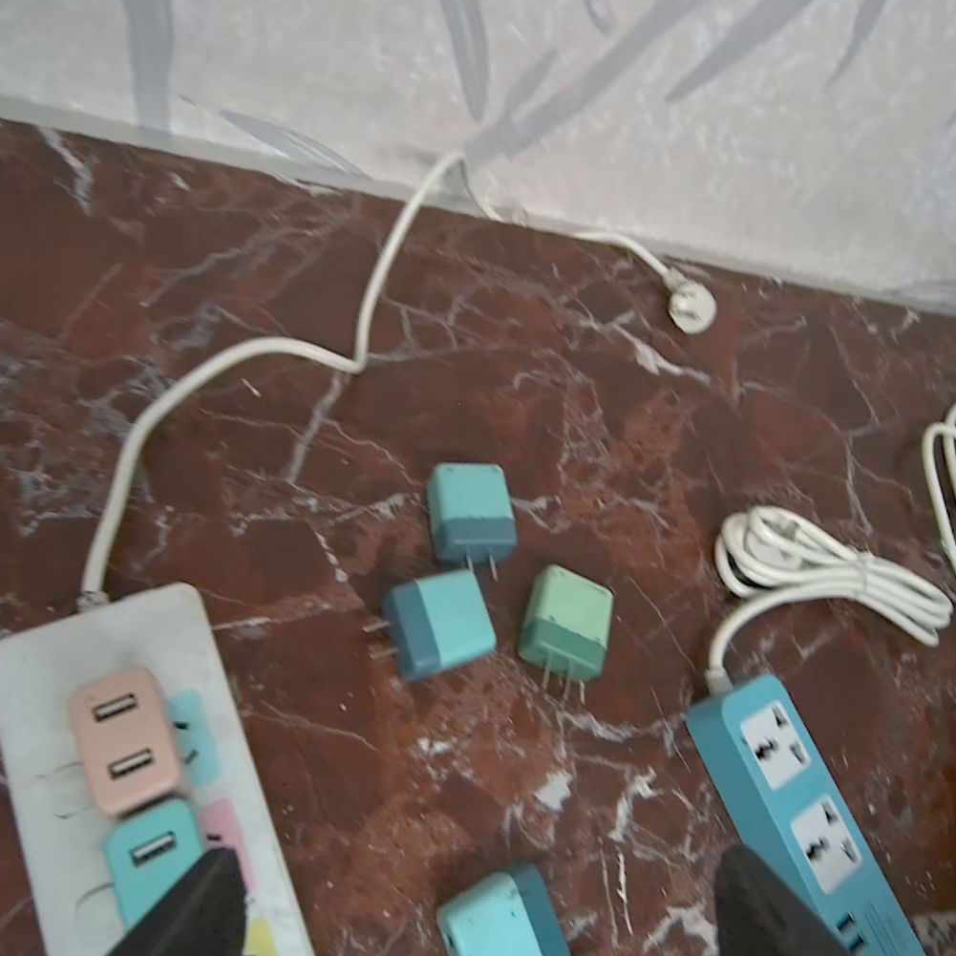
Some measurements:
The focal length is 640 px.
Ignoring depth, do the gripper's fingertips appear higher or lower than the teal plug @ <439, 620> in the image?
Lower
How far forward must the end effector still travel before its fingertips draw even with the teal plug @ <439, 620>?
Roughly 19.6 cm
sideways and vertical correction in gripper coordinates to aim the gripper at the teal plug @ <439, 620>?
Left: 1.8 cm, then down: 9.5 cm
